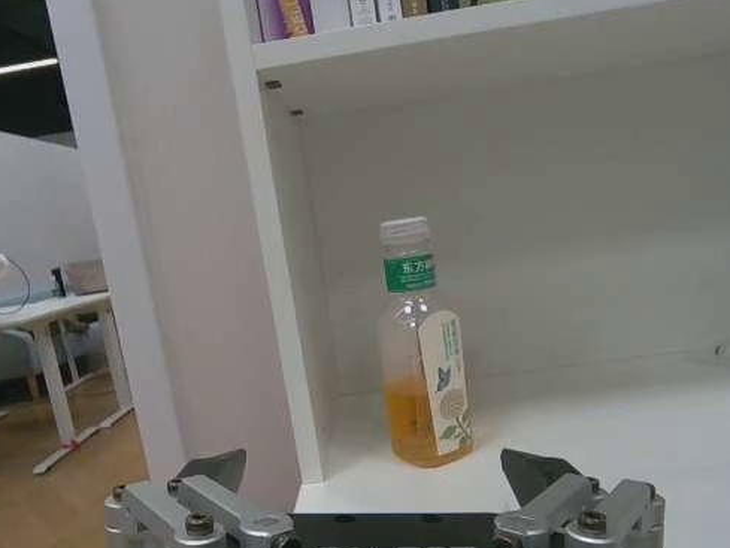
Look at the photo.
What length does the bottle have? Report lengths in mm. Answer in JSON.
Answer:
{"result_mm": 201}
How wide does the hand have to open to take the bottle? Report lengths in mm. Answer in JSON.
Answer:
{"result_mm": 65}
